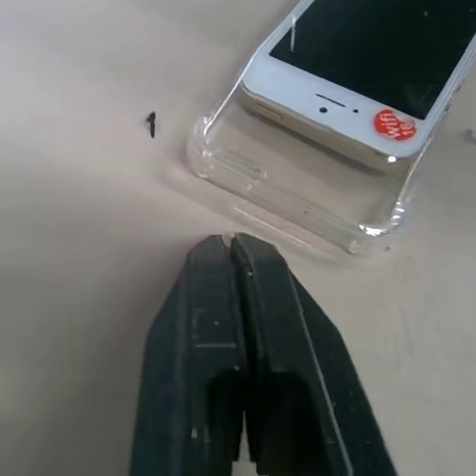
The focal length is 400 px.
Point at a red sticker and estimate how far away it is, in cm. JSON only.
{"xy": [391, 126], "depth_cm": 10.8}
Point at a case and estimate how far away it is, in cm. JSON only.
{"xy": [303, 187], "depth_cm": 11.1}
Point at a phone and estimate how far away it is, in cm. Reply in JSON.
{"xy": [360, 72], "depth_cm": 11.6}
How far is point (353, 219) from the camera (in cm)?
10.6
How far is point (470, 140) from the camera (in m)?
0.12
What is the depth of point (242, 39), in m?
0.14
